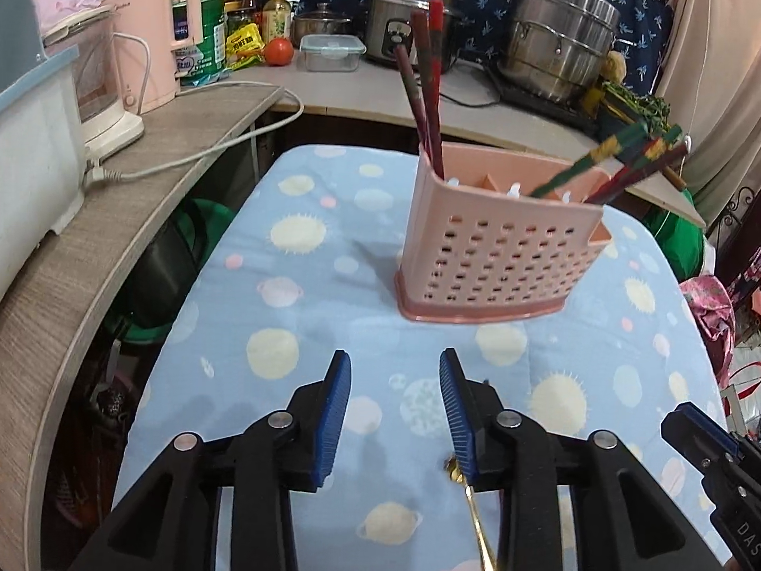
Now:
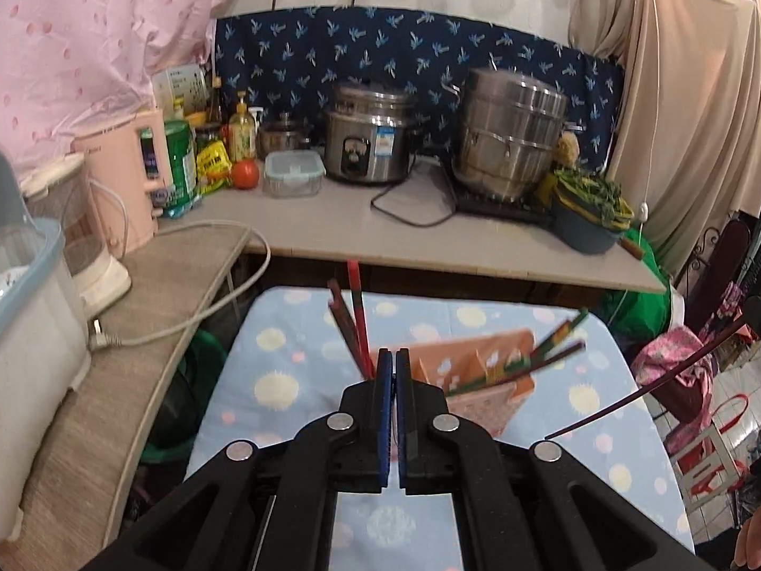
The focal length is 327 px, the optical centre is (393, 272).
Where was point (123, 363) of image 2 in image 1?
[119, 199]
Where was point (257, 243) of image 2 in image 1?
[288, 101]
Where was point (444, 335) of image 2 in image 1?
hidden
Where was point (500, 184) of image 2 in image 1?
[548, 80]
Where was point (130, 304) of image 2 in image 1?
[139, 150]
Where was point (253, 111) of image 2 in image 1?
[289, 1]
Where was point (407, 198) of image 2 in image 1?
[449, 85]
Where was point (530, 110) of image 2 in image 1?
[583, 12]
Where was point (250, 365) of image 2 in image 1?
[269, 209]
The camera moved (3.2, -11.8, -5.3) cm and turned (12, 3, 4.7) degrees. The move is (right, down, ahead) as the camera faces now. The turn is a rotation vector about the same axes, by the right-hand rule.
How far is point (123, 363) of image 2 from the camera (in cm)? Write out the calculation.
Match in image 1: (119, 199)
Lens distortion: too large to triangulate
Depth ≈ 29.8 cm
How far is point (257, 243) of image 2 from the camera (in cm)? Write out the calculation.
Match in image 1: (288, 101)
Lens distortion: too large to triangulate
Depth ≈ 58.9 cm
